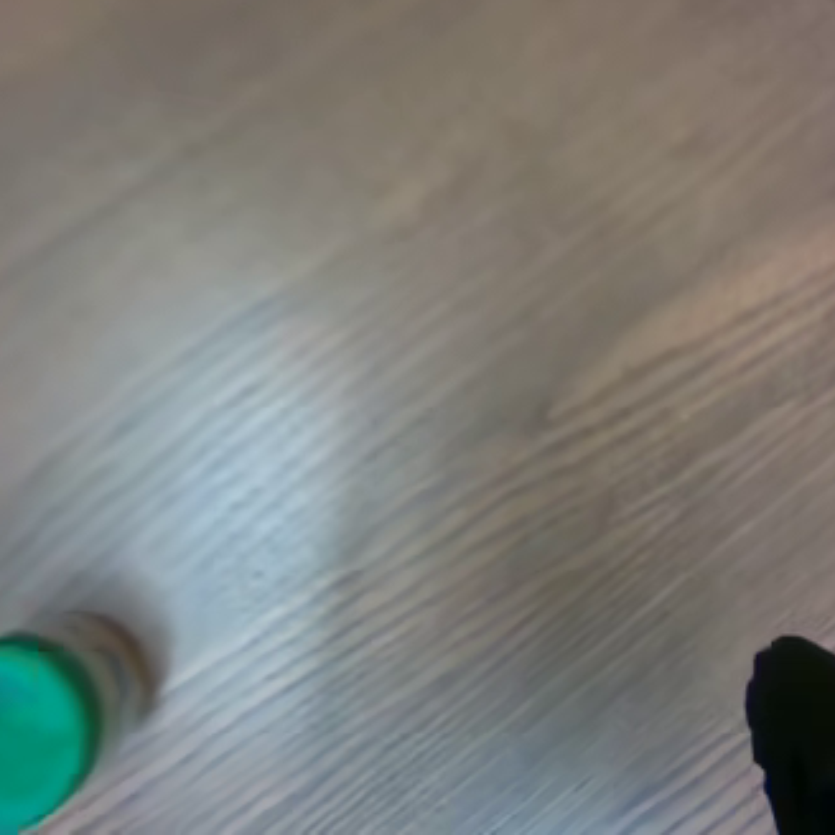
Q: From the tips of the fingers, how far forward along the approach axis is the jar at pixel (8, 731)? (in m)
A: 0.14
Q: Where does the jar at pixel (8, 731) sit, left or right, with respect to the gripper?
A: left
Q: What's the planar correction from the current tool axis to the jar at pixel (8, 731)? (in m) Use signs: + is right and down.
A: [-0.12, 0.16]
